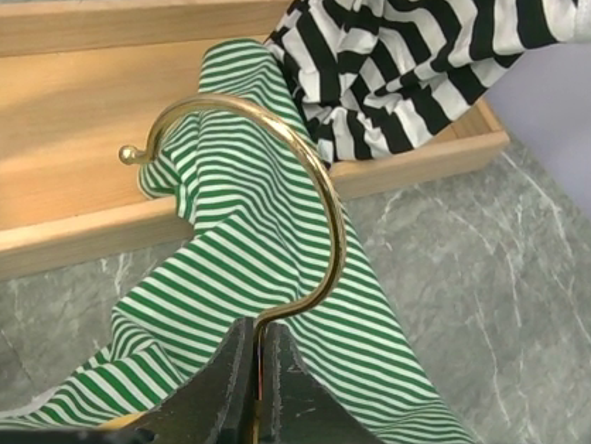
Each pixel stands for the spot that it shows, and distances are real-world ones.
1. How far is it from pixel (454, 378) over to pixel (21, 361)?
About 36.7 cm, straight-line.
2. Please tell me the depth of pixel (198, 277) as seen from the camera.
Approximately 38.2 cm.
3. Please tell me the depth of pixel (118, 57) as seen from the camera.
It's about 56.3 cm away.
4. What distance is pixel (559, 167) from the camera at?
It's 68.8 cm away.
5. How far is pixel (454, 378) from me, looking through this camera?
It's roughly 50.1 cm from the lens.
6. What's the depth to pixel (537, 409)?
51.2 cm or so.
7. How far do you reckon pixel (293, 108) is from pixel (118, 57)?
They're about 19.8 cm apart.
